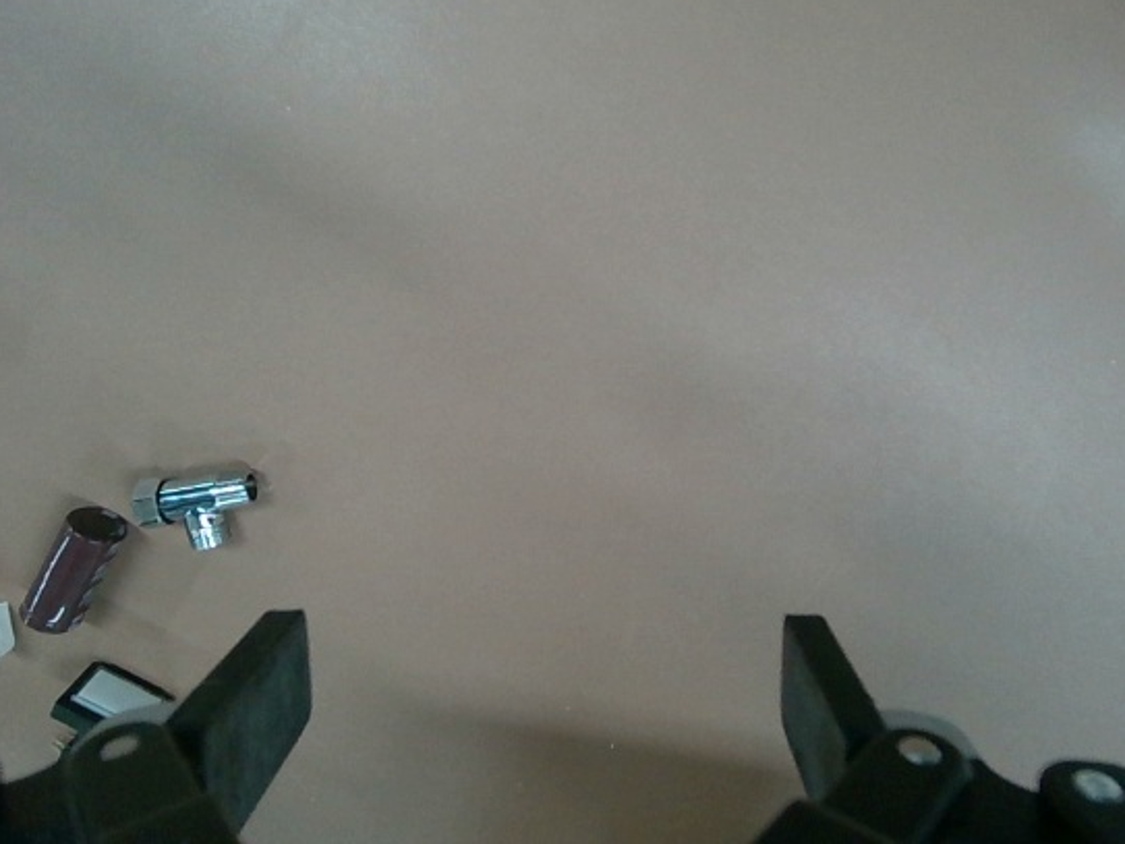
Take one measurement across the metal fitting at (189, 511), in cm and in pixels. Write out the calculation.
Real size ≈ 6.0 cm
Edges: (137, 521), (253, 500)
Apparent size = √((253 − 137)² + (521 − 500)²) = 118 px
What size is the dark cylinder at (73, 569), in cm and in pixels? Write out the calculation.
Real size ≈ 6.7 cm
Edges: (41, 631), (105, 510)
Apparent size = √((105 − 41)² + (631 − 510)²) = 137 px
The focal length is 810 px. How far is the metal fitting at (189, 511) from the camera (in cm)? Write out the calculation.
Depth = focal length × real size ÷ apparent size = 810 × 6.0 ÷ 118 = 41.2 cm
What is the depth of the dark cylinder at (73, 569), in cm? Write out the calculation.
Depth = focal length × real size ÷ apparent size = 810 × 6.7 ÷ 137 = 39.6 cm
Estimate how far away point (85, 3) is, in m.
0.381
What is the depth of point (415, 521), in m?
0.434
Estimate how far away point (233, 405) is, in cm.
41.9
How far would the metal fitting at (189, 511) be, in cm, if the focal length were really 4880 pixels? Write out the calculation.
Depth = focal length × real size ÷ apparent size = 4880 × 6.0 ÷ 118 = 248.1 cm
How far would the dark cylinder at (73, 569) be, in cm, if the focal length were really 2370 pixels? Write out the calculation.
Depth = focal length × real size ÷ apparent size = 2370 × 6.7 ÷ 137 = 115.9 cm
